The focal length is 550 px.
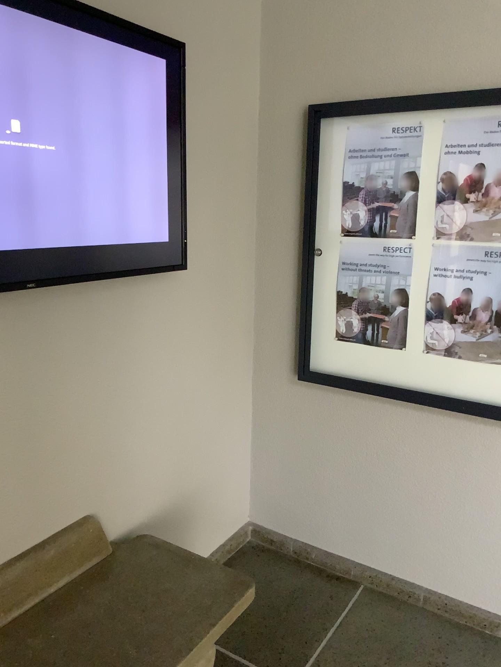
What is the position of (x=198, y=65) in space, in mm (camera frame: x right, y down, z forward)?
(-183, -935, 1984)

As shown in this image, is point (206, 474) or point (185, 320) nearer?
point (185, 320)

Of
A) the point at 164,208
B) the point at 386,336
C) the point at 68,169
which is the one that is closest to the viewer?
the point at 68,169

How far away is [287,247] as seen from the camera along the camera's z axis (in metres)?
2.39

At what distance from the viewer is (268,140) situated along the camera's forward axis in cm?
235

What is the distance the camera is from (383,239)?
7.07 ft

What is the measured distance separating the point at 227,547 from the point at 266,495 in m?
0.30

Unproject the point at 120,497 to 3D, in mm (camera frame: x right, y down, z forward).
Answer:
(-458, 608, 1965)

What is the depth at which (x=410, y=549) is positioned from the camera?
2.32 m

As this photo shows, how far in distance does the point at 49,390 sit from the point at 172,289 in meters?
0.61

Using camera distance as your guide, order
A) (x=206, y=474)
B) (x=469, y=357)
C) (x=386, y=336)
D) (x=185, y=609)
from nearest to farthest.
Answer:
(x=185, y=609), (x=469, y=357), (x=386, y=336), (x=206, y=474)

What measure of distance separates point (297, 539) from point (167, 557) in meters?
0.96

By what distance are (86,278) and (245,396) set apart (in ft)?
3.85

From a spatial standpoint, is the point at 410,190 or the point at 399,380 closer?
the point at 410,190

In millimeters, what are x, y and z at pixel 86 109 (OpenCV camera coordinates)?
(-447, -594, 1518)

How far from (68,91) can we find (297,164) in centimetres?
107

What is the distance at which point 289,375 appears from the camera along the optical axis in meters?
2.49

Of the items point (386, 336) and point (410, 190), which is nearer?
point (410, 190)

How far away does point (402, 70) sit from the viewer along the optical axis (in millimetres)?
2002

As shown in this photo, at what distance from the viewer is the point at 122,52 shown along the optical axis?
159cm

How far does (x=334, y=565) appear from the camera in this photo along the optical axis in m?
2.47

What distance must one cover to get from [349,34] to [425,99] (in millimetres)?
402

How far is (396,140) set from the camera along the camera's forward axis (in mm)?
2053
